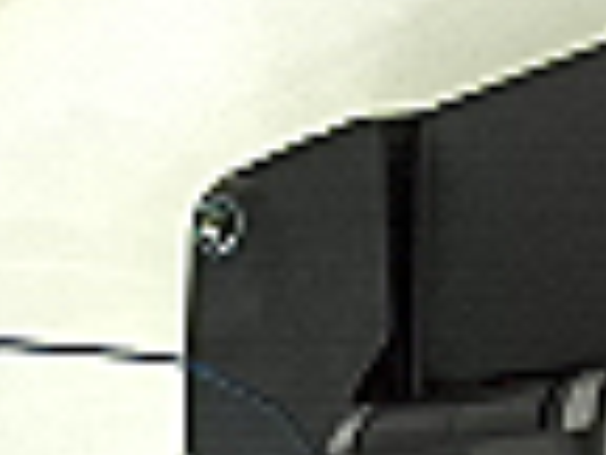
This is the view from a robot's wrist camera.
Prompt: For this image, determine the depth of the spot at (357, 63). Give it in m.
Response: The range from the camera to the spot at (357, 63) is 0.974 m.

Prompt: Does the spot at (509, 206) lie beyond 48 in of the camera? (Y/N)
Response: N.

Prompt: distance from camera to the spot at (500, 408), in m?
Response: The camera sees the spot at (500, 408) at a depth of 0.379 m.

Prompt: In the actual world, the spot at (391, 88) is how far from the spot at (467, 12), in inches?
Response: Taking depth into account, the spot at (391, 88) and the spot at (467, 12) are 5.1 in apart.

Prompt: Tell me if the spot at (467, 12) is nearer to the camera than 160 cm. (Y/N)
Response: Y.

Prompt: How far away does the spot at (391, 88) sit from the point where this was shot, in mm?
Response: The z-distance from the camera to the spot at (391, 88) is 938 mm.

